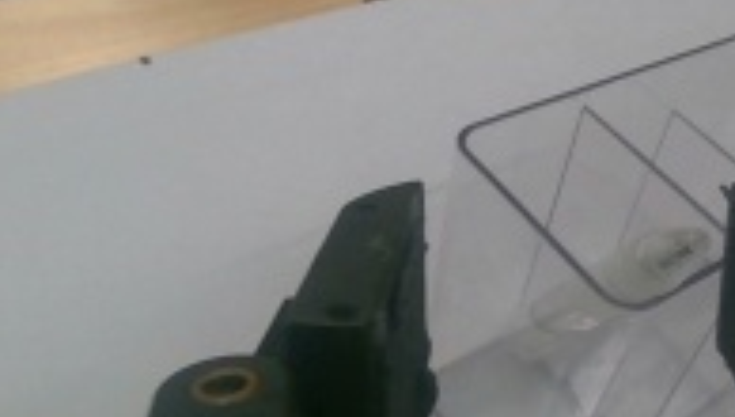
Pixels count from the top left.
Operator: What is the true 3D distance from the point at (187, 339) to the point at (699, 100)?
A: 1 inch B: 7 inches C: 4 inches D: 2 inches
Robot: B
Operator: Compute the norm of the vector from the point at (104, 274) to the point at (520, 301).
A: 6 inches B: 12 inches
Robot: A
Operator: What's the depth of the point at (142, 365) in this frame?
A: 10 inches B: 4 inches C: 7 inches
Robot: A
